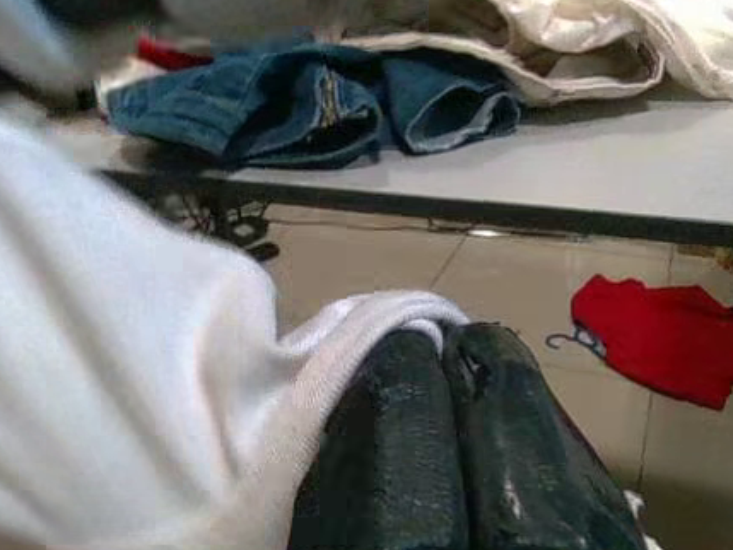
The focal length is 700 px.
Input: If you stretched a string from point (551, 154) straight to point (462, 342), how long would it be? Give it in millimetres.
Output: 437 mm
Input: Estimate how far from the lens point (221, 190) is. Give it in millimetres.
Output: 510 mm
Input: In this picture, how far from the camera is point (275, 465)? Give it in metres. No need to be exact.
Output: 0.09 m
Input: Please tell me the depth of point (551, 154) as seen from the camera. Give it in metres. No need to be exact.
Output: 0.50 m
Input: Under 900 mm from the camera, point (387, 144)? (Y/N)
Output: Y
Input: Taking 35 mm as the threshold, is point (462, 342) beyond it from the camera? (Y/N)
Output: Y
